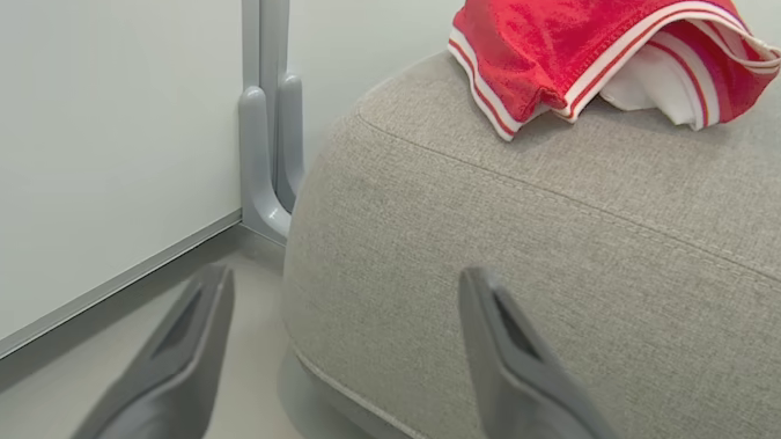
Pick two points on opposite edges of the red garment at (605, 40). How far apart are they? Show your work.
Actual span ≈ 19.0 cm
Endpoints: (458, 12), (776, 73)
Apparent span = sqrt((776 - 458)^2 + (73 - 12)^2) = 324 px
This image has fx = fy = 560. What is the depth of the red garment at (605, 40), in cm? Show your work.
Depth = focal length * actual span / apparent span = 560 * 19.0 / 324 = 32.8 cm
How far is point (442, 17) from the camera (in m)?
0.97
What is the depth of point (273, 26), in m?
0.65
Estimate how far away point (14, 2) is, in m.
0.41
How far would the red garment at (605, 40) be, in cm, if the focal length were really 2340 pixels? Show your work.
Depth = focal length * actual span / apparent span = 2340 * 19.0 / 324 = 137.2 cm
